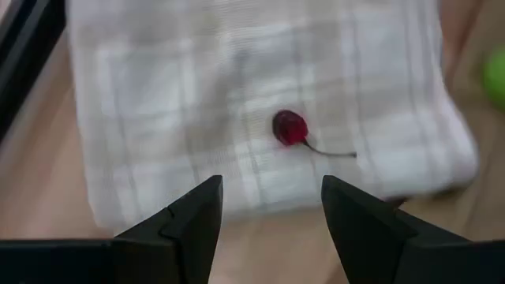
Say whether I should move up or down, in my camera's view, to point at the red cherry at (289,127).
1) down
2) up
2)
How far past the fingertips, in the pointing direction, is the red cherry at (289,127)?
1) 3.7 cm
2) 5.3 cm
2)
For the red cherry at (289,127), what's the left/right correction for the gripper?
right by 1.1 cm
